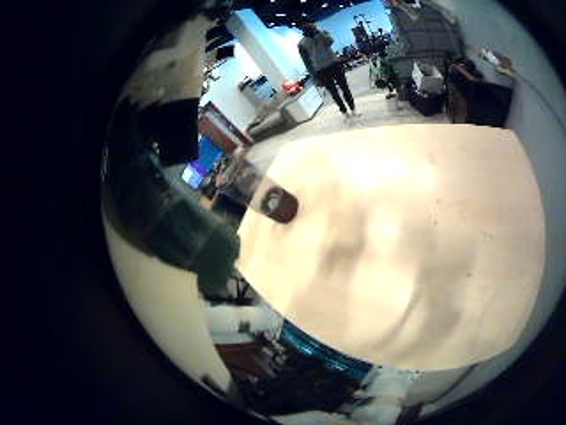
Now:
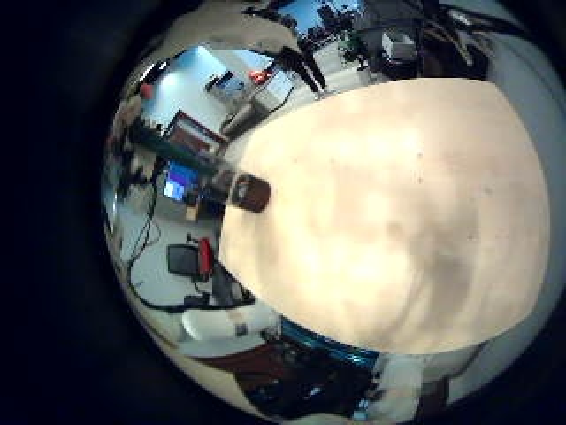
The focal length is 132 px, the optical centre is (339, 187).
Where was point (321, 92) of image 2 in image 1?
[349, 114]
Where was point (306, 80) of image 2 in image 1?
[337, 99]
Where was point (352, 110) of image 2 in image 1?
[381, 146]
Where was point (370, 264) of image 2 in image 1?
[377, 286]
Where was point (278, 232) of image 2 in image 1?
[297, 244]
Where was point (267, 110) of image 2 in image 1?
[296, 121]
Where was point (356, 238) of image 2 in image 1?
[369, 261]
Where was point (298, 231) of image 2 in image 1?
[317, 246]
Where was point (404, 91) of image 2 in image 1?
[429, 134]
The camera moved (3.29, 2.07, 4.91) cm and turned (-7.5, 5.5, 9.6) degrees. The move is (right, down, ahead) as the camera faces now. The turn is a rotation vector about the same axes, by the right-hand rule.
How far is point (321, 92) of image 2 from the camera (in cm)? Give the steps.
In image 1: (349, 114)
Lens distortion: too large to triangulate
Depth by eye ≈ 180.0 cm
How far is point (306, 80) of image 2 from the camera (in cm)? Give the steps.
In image 1: (337, 99)
Lens distortion: too large to triangulate
Depth by eye ≈ 157.1 cm
